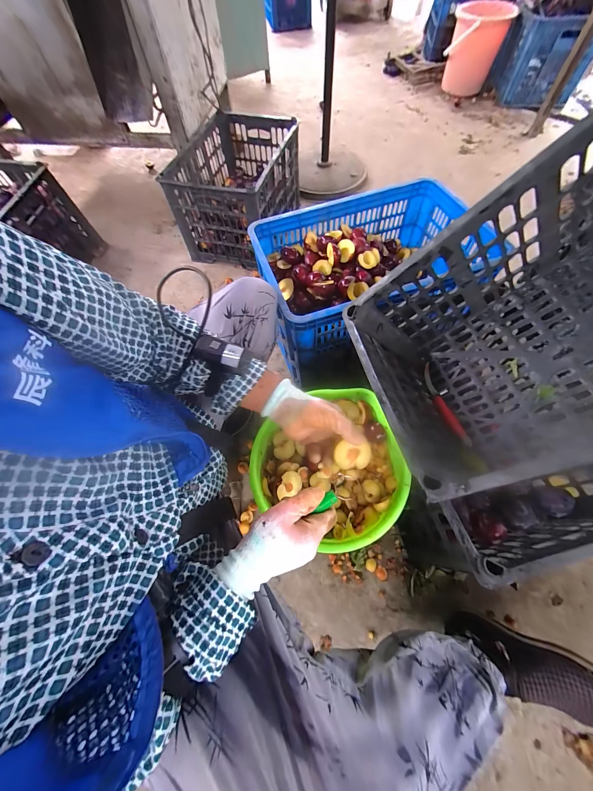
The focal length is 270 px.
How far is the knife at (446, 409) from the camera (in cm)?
57.8
